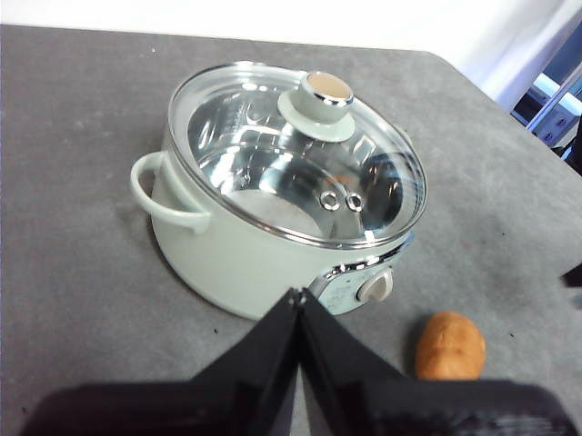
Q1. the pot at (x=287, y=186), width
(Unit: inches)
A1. Approx. 8.2 in.

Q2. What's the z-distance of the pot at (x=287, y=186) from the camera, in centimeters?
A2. Approx. 48.2 cm.

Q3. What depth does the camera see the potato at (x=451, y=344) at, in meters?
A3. Approx. 0.387 m.

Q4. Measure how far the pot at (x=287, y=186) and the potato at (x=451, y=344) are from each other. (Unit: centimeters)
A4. Approx. 23.9 cm.

